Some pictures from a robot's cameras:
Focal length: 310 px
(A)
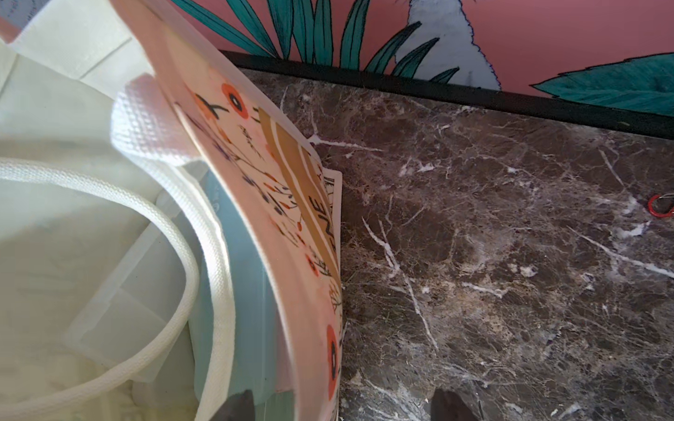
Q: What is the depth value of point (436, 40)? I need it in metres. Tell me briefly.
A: Point (436, 40) sits 0.372 metres from the camera.
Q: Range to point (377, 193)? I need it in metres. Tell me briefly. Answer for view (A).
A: The camera is separated from point (377, 193) by 0.403 metres.
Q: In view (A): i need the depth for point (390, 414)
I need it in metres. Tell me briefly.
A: The depth at point (390, 414) is 0.330 metres.
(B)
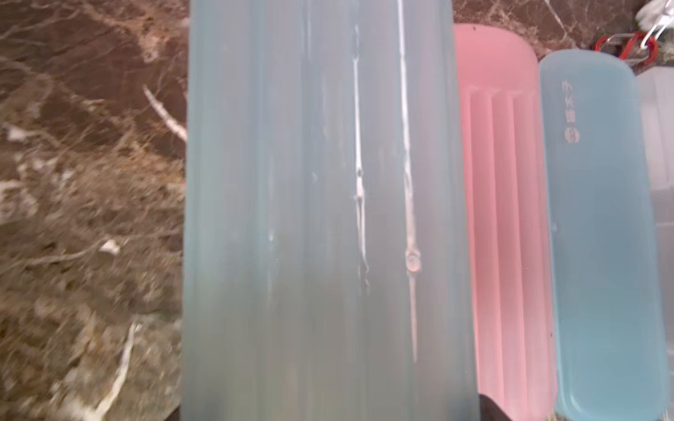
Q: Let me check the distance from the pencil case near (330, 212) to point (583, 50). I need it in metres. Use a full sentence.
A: The distance of the pencil case near (330, 212) from point (583, 50) is about 0.233 metres.
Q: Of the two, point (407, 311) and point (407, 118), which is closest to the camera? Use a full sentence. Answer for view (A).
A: In the depth comparison of point (407, 311) and point (407, 118), the closer one is point (407, 311).
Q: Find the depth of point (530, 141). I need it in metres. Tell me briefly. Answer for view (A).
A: The camera is separated from point (530, 141) by 0.372 metres.
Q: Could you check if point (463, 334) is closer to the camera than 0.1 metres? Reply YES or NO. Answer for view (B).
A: YES
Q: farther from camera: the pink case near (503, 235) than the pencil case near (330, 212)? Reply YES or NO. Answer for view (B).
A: YES
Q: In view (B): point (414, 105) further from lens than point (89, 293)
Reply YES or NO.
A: NO
